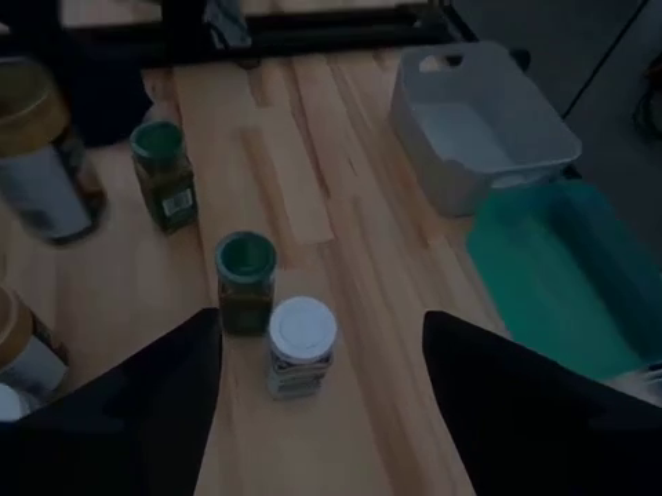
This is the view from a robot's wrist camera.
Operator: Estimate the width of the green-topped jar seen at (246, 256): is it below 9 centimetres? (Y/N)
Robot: Y
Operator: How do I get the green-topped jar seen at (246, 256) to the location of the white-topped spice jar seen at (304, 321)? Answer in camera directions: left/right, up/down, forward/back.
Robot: 4.1 centimetres to the right / 4.3 centimetres down / 2.7 centimetres back
